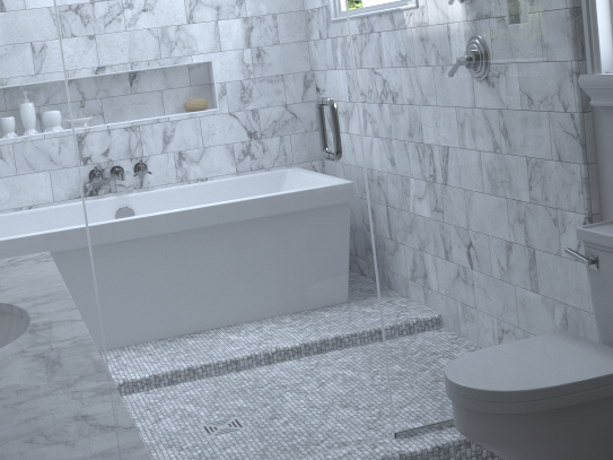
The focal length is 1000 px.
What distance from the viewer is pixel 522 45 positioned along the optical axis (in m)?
5.93

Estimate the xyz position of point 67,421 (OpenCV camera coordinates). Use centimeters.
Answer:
(-32, 25, 134)

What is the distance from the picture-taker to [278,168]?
688 cm

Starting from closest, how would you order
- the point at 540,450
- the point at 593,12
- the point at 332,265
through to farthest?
the point at 540,450, the point at 593,12, the point at 332,265

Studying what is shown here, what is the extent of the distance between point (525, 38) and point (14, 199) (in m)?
3.38

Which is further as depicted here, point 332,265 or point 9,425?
point 332,265

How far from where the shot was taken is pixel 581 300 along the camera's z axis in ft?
18.6

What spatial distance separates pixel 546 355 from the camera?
2.64 metres

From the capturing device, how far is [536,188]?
5.74 meters

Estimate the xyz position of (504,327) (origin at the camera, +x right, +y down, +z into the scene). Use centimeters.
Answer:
(113, 55, 584)

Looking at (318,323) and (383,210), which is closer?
(318,323)

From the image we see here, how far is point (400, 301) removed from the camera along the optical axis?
6.26 m

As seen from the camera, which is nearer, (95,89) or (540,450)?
(540,450)

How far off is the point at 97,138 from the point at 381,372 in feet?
8.24

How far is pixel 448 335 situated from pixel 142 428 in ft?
6.53

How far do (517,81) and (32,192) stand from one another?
315cm

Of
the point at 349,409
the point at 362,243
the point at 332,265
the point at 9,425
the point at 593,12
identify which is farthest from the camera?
the point at 362,243

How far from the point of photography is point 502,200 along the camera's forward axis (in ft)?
19.1

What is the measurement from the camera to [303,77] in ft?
23.3

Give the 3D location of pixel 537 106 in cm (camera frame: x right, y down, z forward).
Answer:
(133, -71, 582)

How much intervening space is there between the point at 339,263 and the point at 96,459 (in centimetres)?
502

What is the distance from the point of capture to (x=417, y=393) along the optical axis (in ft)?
17.5

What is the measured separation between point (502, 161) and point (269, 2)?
7.53ft
